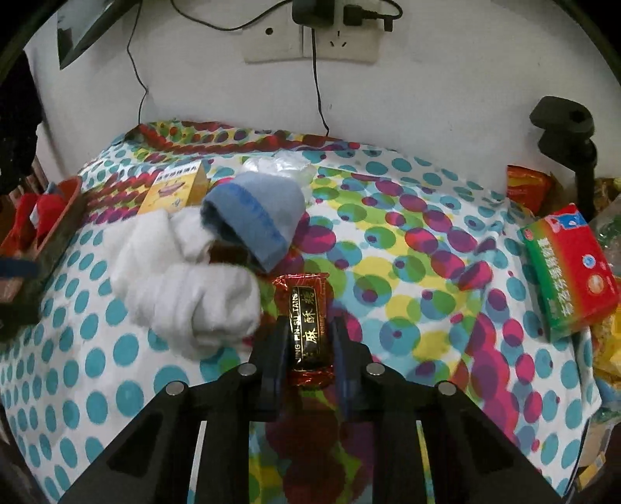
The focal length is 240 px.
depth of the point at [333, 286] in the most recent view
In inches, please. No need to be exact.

6 inches

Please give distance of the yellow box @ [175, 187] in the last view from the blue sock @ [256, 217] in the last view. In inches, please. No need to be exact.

4 inches

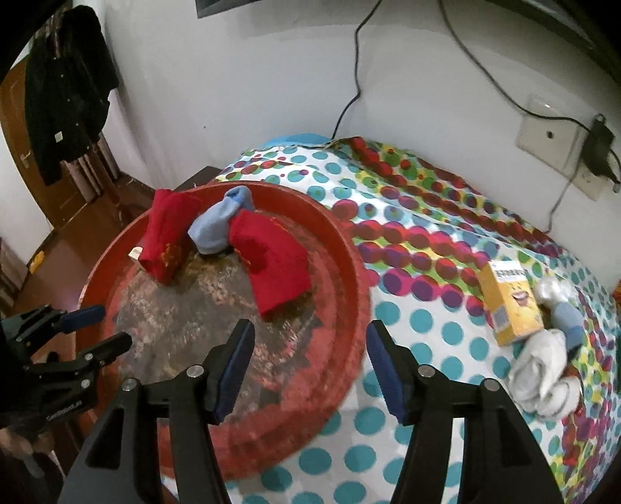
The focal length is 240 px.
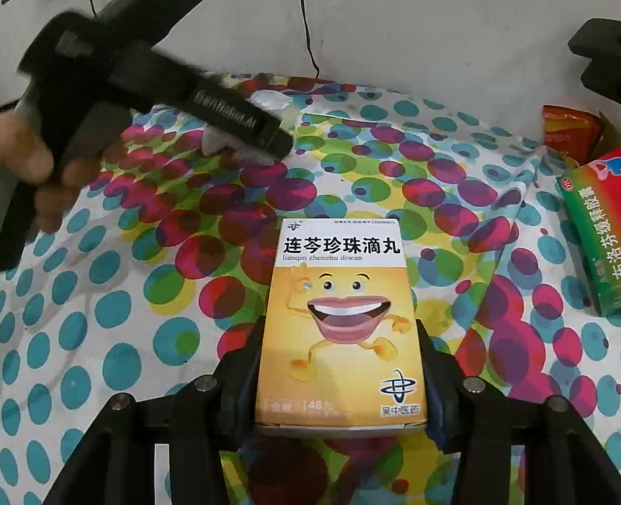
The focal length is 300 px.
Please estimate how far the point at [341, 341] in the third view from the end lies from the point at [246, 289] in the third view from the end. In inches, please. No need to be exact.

2 inches

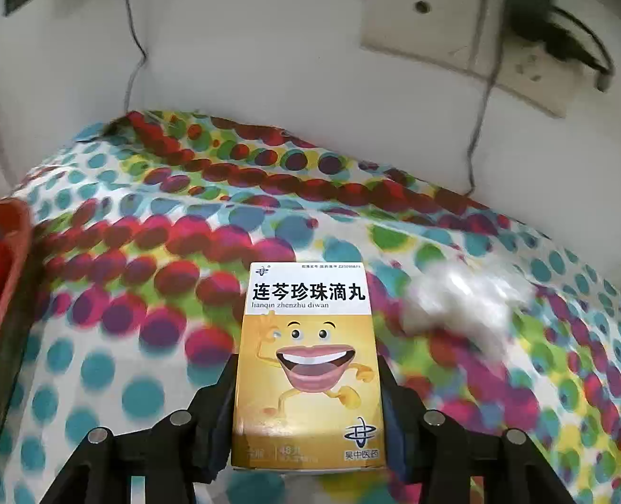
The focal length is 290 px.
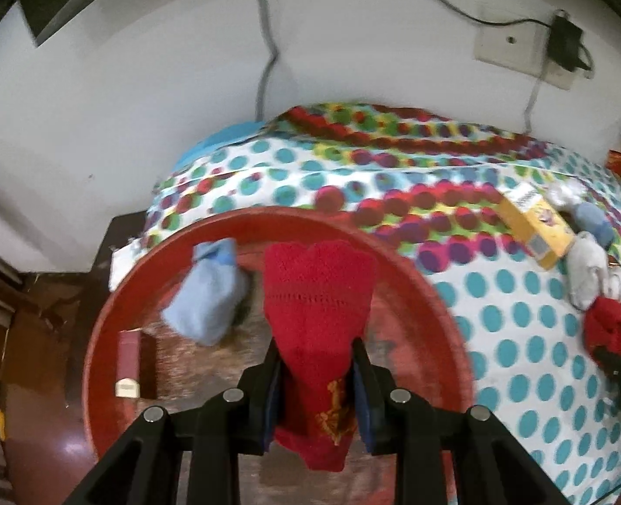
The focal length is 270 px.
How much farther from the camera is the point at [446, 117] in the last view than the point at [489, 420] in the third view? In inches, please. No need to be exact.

10 inches

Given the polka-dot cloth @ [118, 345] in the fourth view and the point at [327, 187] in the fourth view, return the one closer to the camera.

The polka-dot cloth @ [118, 345] in the fourth view

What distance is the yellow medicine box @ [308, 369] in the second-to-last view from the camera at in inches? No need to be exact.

4 inches

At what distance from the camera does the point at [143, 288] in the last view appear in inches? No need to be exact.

9 inches

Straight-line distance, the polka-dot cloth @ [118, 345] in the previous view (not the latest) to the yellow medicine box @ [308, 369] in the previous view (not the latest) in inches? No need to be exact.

4 inches

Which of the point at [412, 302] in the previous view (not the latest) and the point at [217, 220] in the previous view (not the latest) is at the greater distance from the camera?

The point at [217, 220] in the previous view (not the latest)

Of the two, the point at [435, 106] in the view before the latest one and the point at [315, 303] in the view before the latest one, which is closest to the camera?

The point at [315, 303] in the view before the latest one

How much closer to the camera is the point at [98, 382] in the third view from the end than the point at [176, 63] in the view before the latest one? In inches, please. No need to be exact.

5 inches

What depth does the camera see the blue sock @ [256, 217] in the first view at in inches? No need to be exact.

5 inches

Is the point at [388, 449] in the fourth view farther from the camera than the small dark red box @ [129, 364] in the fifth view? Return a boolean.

False

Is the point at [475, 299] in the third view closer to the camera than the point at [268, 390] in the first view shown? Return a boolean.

False

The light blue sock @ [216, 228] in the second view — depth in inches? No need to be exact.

9 inches

